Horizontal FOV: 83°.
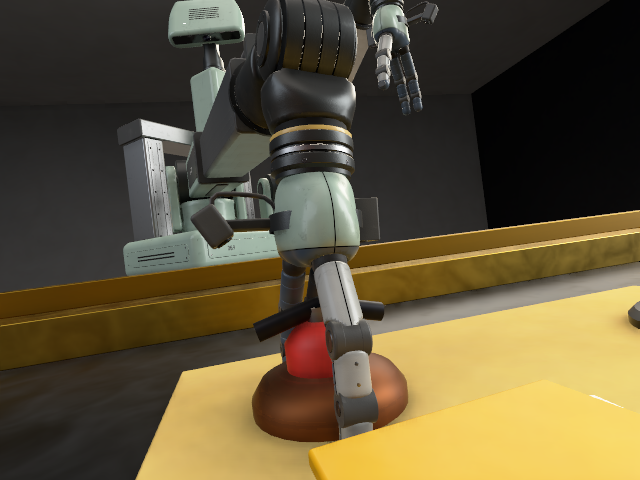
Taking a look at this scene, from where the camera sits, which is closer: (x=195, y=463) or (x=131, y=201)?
(x=195, y=463)

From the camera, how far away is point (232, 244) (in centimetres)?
82.5

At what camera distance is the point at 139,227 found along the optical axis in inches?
39.38

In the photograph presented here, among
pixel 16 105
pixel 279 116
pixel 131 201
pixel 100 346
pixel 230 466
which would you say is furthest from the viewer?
pixel 16 105

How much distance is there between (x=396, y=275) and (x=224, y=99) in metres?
0.38

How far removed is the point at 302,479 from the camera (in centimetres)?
17.6

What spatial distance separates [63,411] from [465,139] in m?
7.83

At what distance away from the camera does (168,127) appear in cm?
103.6

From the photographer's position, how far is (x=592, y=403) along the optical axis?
159 millimetres

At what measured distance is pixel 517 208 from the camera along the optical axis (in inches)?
253.07

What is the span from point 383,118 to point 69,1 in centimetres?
487.9

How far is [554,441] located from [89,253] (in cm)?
654.2

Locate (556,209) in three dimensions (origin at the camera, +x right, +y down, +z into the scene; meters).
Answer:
(3.689, -0.476, 5.665)

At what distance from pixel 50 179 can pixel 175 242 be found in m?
6.11

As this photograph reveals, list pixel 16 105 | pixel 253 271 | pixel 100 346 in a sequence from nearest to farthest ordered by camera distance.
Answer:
pixel 100 346 → pixel 253 271 → pixel 16 105

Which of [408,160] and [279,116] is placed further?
[408,160]

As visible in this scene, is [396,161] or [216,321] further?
[396,161]

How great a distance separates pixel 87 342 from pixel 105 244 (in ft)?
19.52

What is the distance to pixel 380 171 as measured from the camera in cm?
673.5

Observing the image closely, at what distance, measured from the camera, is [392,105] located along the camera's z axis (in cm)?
683.9

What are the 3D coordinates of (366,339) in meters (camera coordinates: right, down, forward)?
(0.024, 0.052, 0.189)

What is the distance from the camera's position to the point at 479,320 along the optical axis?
1.390 feet

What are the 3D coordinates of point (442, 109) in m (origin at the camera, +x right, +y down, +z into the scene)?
(2.388, -2.544, 7.081)
